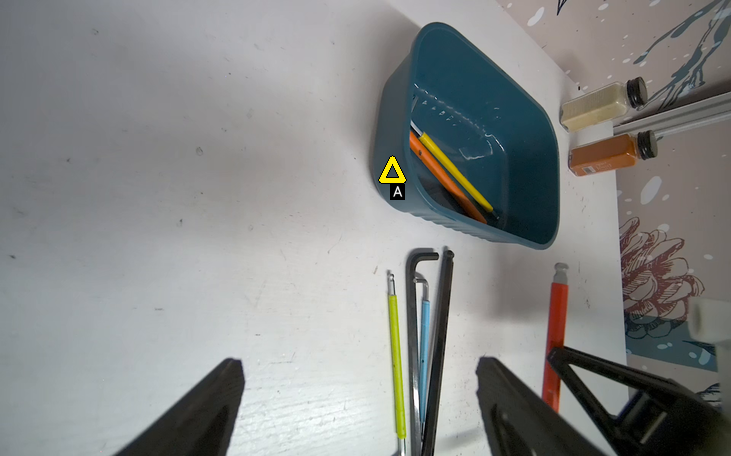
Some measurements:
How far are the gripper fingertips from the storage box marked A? 15cm
